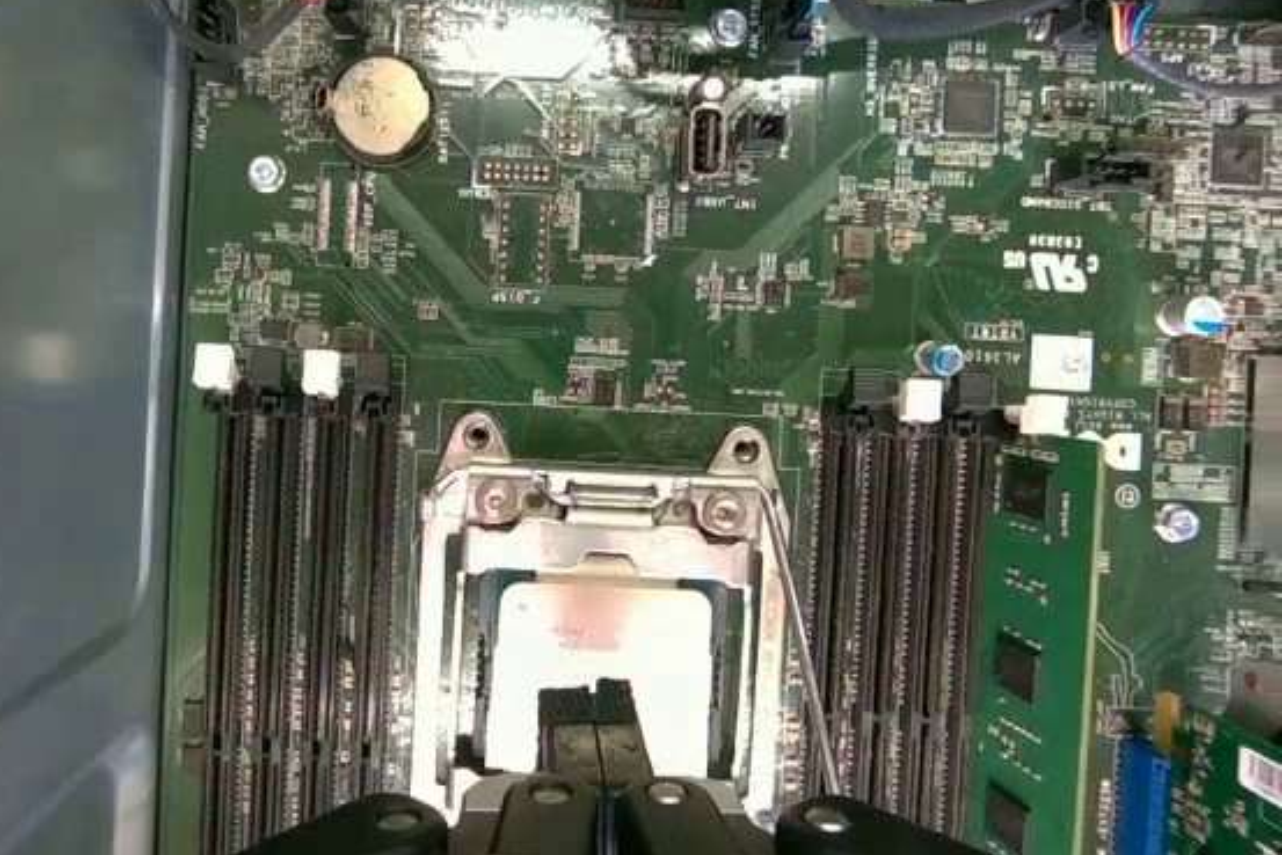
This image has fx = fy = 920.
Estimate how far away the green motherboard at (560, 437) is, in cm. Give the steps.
Actual span ≈ 22.6 cm
Edge pixels: (178, 422), (1262, 467)
Span in pixels = sqrt((1262 - 178)^2 + (467 - 422)^2) = 1085 px
Depth = focal length * actual span / span in pixels = 920 * 22.6 / 1085 = 19.2 cm
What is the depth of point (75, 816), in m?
0.164
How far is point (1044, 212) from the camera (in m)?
0.193
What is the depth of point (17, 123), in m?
0.132
